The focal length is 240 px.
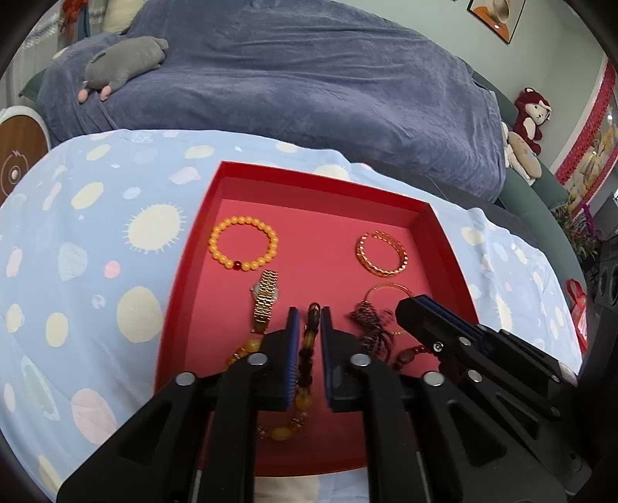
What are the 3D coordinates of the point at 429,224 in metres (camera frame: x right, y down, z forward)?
(0.140, -0.031, 0.251)

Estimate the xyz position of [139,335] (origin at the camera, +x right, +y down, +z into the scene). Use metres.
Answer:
(-0.130, 0.064, 0.140)

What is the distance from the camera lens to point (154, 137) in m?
0.292

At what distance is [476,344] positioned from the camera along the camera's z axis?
0.097 meters

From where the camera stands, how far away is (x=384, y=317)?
20.5 cm

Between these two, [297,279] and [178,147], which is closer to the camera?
[297,279]

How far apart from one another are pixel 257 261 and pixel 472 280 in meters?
0.282

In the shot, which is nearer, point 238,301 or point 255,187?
point 238,301

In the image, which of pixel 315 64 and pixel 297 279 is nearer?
pixel 297 279

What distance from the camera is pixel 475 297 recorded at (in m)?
0.254

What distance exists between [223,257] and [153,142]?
258 millimetres

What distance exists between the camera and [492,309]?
0.770 ft

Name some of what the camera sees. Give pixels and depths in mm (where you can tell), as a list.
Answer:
- amber necklace [305,348]
- grey-blue blanket [290,77]: 771 mm
- pale blue cloth [89,240]
- dark bead string [371,321]
- grey plush toy [124,64]
- red plush toy [531,112]

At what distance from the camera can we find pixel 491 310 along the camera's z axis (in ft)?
0.768

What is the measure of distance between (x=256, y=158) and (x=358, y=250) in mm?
191

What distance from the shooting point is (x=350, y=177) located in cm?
33.4

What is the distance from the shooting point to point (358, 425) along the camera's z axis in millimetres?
141

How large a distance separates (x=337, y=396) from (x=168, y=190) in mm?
266
